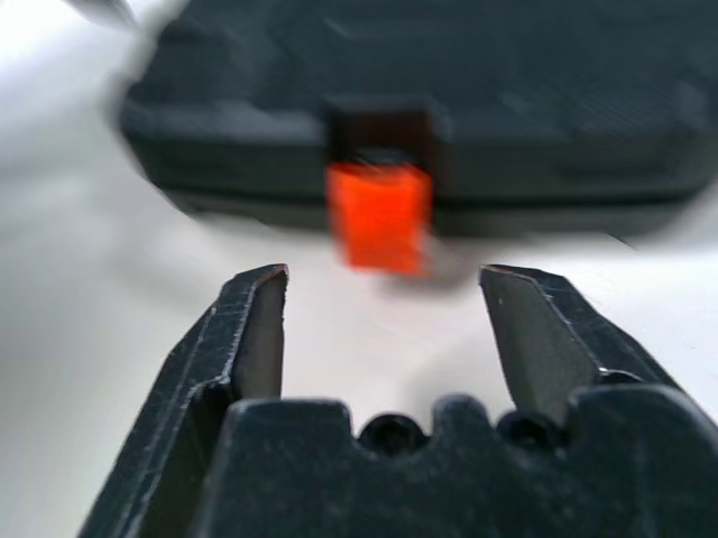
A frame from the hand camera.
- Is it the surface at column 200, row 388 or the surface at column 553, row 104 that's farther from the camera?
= surface at column 553, row 104
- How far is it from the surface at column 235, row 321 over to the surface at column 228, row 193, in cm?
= 12.4
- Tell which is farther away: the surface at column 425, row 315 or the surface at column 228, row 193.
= surface at column 228, row 193
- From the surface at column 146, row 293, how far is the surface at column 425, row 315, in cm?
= 11.6
